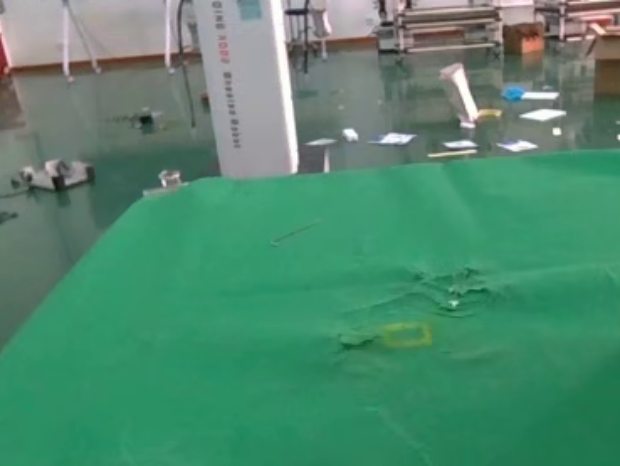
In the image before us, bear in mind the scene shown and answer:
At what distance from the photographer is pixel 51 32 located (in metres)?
6.333

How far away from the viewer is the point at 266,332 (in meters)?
0.535

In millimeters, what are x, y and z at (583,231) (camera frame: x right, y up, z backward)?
(275, 2, -639)

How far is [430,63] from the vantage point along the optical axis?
531.7 centimetres

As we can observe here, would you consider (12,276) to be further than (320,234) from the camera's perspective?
Yes

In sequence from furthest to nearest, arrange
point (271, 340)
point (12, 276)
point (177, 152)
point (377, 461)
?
1. point (177, 152)
2. point (12, 276)
3. point (271, 340)
4. point (377, 461)

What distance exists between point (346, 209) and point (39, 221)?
2.665 metres

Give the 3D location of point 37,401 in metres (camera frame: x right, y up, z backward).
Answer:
(-0.192, -0.119, -0.483)

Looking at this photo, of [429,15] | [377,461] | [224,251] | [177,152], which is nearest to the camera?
[377,461]

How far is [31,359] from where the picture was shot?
53.7cm

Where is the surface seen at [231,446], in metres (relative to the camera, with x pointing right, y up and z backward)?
(-0.049, -0.133, -0.415)

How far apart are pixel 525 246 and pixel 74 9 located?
6.288m

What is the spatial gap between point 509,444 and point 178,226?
1.591 ft

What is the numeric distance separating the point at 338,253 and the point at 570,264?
0.222 meters

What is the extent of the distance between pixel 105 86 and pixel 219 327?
5.697m

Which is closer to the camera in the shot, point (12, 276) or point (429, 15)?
point (12, 276)

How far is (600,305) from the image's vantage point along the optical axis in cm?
50.7

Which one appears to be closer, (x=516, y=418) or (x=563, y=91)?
(x=516, y=418)

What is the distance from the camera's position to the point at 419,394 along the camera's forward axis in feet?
1.434

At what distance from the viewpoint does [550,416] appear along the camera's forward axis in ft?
1.304

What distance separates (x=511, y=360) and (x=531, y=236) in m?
0.216

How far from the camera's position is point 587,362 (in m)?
0.443

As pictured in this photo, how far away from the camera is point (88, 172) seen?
3.636m
